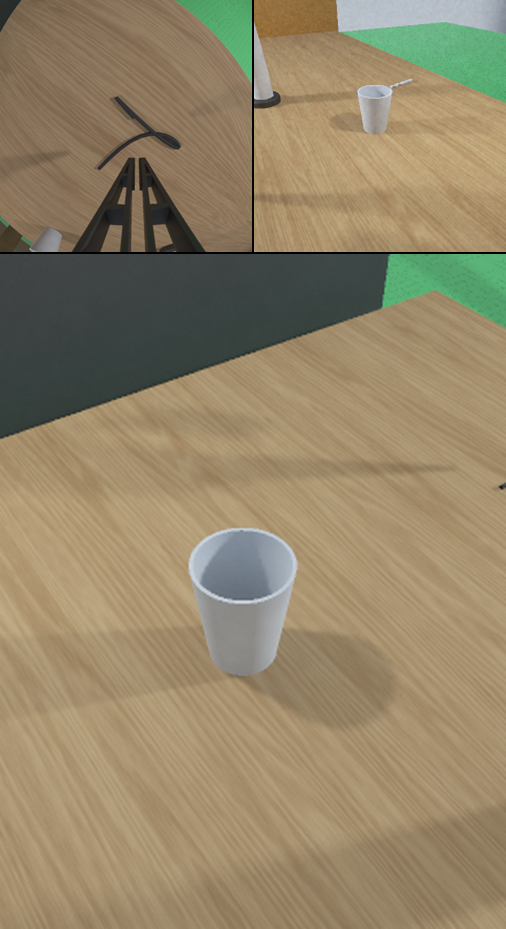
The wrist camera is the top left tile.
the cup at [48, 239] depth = 223 mm
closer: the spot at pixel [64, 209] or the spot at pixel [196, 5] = the spot at pixel [64, 209]
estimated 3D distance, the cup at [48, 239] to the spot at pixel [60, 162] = 276 mm
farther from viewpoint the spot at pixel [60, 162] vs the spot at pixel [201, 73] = the spot at pixel [60, 162]
